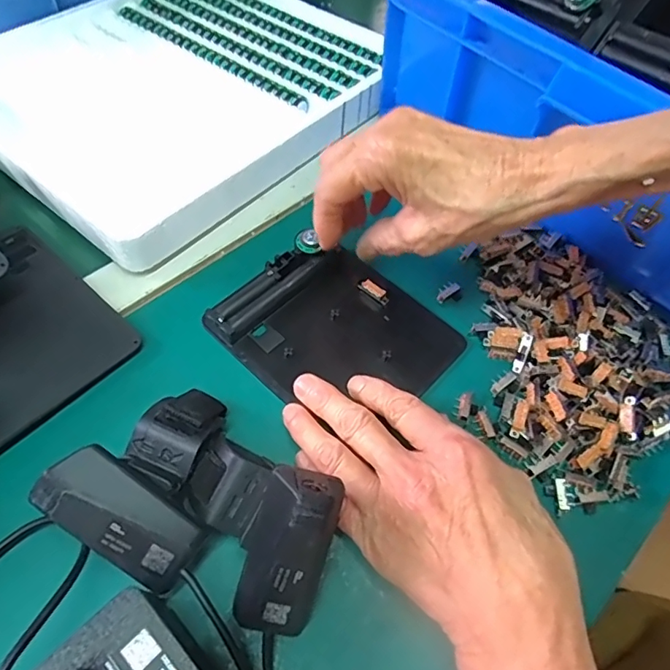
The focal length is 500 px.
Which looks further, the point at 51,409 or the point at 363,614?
the point at 51,409

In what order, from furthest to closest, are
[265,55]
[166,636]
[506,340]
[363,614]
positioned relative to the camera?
[265,55]
[506,340]
[363,614]
[166,636]

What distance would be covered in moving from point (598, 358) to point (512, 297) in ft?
0.210

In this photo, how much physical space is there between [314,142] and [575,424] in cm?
27.1

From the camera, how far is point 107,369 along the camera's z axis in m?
0.289

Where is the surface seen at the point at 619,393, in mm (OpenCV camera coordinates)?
(164, 33, 287)

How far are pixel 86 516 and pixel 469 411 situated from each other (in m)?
0.200

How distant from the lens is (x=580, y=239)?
353 millimetres

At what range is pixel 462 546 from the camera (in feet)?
0.678

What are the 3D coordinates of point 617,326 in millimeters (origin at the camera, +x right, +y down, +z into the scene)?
(179, -5, 317)

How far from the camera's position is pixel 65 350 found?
290 millimetres

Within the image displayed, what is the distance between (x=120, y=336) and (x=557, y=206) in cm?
24.8

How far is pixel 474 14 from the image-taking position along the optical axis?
305 mm

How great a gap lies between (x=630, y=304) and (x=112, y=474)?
0.329 m

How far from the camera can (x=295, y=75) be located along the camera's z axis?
432 mm

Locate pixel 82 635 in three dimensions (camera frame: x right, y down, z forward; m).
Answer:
(-0.093, 0.111, 0.184)

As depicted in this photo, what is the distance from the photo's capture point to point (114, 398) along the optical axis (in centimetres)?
28.4

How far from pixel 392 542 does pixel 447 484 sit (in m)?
0.036

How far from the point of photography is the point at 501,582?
199mm

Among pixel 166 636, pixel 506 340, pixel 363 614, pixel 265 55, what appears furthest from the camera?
pixel 265 55

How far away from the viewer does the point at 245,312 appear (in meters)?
0.305

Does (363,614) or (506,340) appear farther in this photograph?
(506,340)

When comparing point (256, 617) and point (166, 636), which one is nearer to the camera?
point (166, 636)
